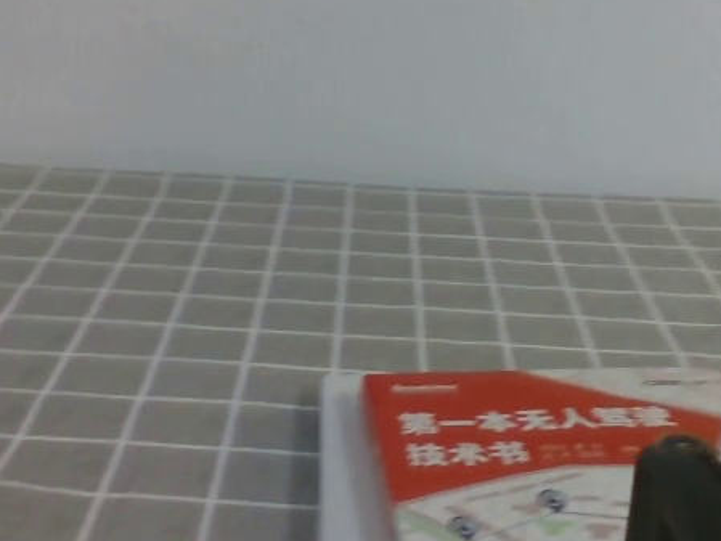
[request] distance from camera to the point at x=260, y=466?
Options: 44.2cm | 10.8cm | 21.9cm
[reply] 44.2cm
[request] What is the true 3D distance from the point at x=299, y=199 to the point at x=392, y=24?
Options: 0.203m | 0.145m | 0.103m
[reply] 0.145m
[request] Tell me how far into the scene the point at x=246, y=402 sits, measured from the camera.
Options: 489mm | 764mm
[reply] 489mm
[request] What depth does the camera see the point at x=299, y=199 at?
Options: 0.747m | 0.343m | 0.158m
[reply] 0.747m
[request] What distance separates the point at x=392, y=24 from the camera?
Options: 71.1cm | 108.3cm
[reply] 71.1cm
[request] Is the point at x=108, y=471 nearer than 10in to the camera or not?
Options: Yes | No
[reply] No
